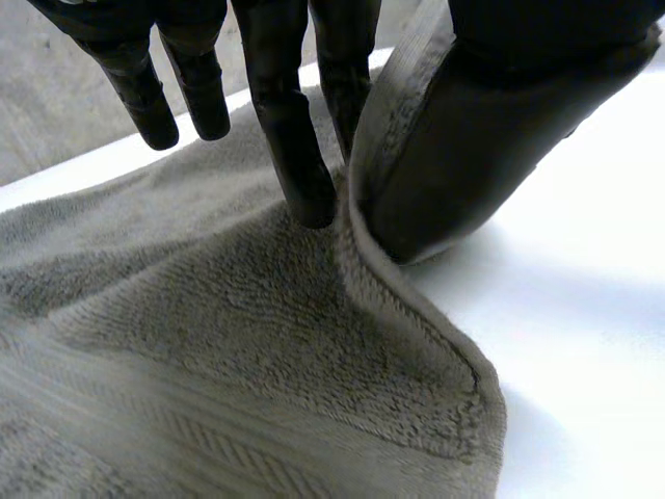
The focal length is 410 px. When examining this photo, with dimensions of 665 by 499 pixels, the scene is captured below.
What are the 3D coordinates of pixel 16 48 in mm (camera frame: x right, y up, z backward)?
(-437, 282, -558)

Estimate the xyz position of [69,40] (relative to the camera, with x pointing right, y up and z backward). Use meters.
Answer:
(-0.392, 0.316, -0.599)

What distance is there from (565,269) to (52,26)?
0.728 m

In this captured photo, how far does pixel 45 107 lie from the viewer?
594 millimetres

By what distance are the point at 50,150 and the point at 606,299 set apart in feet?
2.358

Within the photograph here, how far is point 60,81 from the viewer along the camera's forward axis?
0.601 metres

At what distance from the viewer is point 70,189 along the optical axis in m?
0.490

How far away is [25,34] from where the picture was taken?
56.2cm

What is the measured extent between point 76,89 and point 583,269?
2.348 ft

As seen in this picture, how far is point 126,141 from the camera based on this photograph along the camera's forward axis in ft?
2.135

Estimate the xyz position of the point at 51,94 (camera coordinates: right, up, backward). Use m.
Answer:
(-0.416, 0.235, -0.596)

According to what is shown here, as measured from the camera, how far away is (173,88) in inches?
28.38

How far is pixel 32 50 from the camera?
571mm

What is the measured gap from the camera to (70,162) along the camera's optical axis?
60.5cm

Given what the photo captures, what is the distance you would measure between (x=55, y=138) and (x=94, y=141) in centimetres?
5.2

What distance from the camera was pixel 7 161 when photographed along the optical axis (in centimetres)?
57.6
